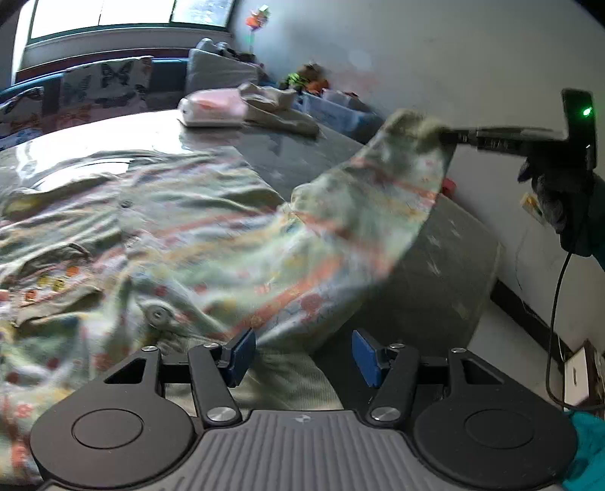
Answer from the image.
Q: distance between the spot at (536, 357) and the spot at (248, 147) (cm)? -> 208.4 cm.
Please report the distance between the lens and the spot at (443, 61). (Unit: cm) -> 119.2 cm.
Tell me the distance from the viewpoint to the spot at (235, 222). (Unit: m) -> 0.261 m.
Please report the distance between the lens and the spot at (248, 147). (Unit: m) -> 0.432 m.
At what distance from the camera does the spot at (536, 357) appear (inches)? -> 53.3 in.
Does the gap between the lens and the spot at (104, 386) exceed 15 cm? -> No.
